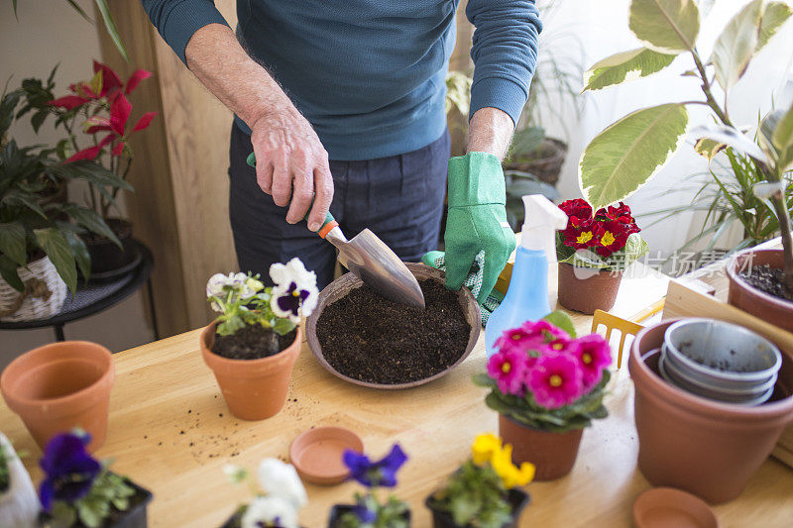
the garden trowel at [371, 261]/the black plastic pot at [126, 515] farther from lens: the garden trowel
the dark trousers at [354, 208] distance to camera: 1400 millimeters
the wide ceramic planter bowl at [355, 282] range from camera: 1188 millimeters
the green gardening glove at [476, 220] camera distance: 1145 millimeters
